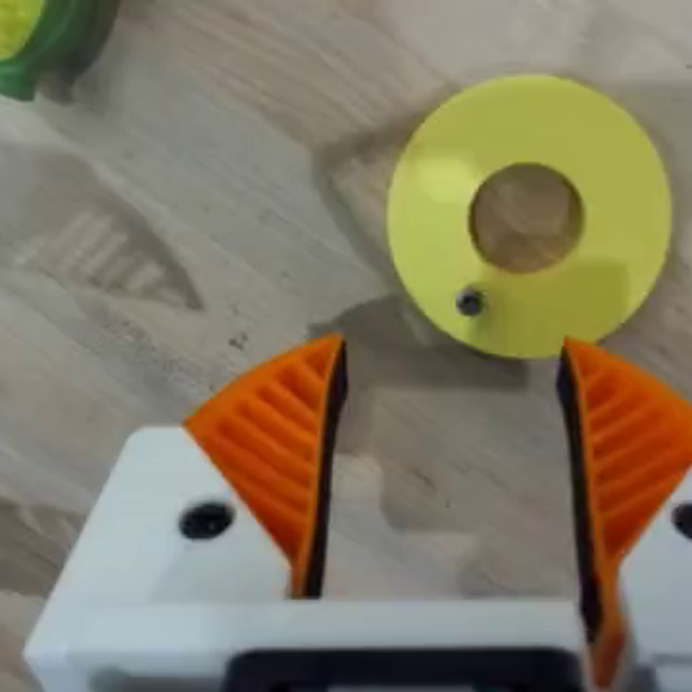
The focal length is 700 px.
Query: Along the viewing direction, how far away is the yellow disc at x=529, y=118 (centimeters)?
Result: Estimated at 21.3 cm.
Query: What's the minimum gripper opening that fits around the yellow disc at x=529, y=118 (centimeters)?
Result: About 8.7 cm.
